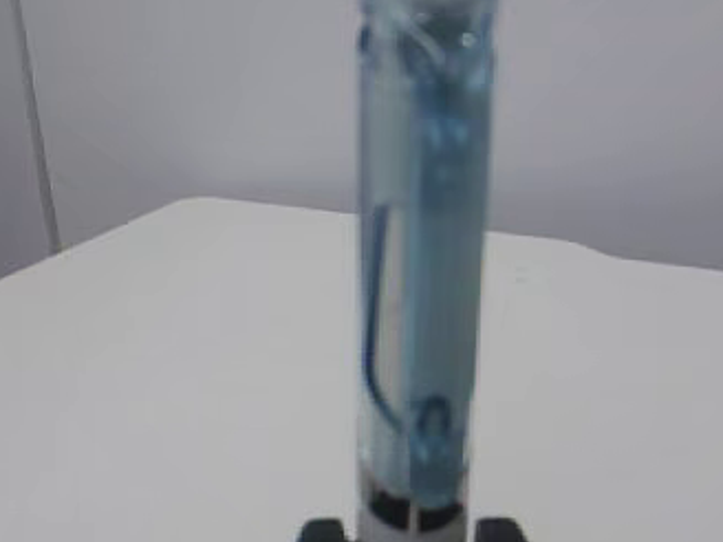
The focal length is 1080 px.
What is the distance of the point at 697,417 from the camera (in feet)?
2.041

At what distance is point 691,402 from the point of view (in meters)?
0.643

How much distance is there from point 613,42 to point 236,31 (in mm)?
380

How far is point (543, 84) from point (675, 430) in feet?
1.387

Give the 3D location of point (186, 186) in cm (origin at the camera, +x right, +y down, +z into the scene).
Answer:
(-18.9, -9.1, 119.1)

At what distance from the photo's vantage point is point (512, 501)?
0.554 m

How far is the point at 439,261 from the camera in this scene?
97 millimetres

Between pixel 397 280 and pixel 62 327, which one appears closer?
pixel 397 280

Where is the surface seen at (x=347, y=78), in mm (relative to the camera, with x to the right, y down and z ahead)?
(-13, -183, 1041)

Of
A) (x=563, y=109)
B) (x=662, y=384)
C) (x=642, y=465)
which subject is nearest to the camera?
(x=642, y=465)

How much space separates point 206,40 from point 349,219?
0.240 m

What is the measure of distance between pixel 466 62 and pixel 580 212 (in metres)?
0.904

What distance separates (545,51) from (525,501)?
1.629ft

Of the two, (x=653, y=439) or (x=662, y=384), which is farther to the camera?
(x=662, y=384)

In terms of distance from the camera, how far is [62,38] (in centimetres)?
121.1

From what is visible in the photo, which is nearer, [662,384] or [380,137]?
[380,137]

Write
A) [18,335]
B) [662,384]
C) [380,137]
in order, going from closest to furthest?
[380,137] < [662,384] < [18,335]

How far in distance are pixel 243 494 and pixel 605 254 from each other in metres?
0.438

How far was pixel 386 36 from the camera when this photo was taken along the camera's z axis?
9.1 cm

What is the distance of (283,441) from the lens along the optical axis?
63.4cm

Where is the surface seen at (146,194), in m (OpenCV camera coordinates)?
(-0.239, -0.084, 1.227)

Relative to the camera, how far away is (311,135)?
1.084m

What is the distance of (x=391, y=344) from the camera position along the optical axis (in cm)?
10.0
